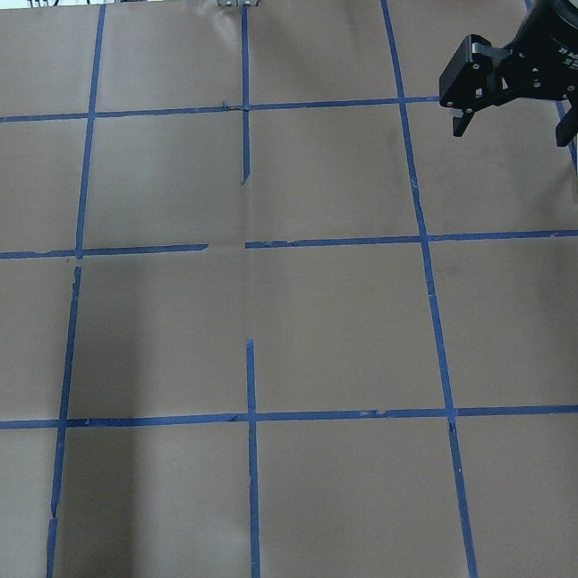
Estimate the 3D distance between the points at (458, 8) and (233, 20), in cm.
37.6
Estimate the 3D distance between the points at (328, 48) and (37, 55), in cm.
48.6
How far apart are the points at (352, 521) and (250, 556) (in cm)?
12.5
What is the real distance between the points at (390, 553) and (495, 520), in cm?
12.8
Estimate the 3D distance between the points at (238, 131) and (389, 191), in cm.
24.8
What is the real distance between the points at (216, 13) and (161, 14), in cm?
9.8
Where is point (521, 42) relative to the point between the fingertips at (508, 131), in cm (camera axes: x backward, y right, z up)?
11.0, -3.9, 4.3
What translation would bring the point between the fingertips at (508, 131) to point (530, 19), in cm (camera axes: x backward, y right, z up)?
12.5, -4.0, 5.4
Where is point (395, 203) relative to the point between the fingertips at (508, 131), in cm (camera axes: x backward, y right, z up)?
-33.4, -1.6, -3.8
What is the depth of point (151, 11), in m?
1.085
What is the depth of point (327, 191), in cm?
91.1
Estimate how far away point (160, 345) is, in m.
0.830
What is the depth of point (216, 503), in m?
0.745
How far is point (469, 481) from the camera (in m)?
0.742
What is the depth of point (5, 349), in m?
0.836
